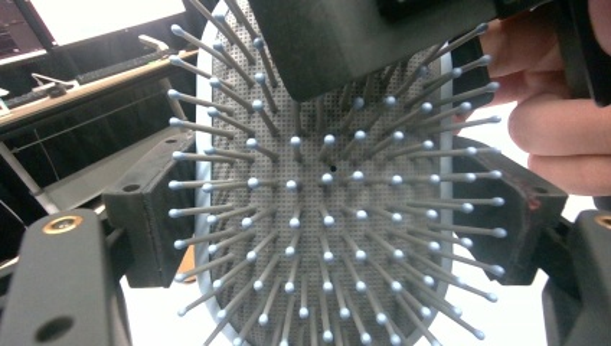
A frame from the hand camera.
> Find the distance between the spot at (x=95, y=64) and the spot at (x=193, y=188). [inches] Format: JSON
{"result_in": 76.9}
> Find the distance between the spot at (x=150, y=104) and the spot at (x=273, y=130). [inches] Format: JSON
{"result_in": 76.3}
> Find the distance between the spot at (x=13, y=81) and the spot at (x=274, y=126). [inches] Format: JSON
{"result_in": 71.1}
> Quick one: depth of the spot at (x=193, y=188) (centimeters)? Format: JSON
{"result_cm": 8.9}
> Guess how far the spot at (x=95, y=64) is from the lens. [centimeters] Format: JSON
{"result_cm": 162.1}
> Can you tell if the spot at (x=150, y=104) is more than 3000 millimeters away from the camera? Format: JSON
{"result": false}
